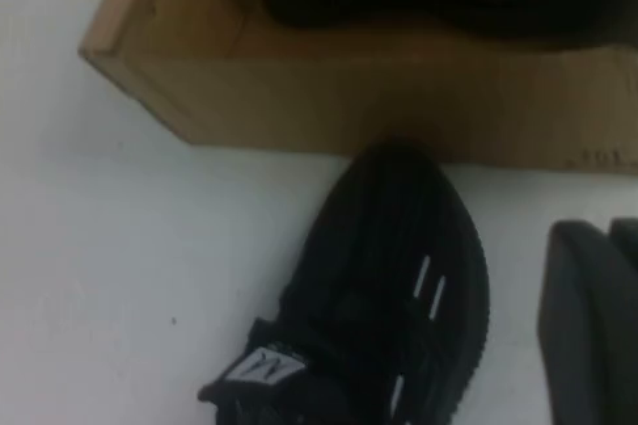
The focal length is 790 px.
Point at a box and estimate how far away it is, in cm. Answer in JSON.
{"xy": [181, 34], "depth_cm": 54.4}
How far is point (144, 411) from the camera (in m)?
0.47
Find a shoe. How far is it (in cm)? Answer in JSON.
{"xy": [370, 349], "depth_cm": 37.0}
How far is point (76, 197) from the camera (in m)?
0.59
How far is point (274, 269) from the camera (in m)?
0.48
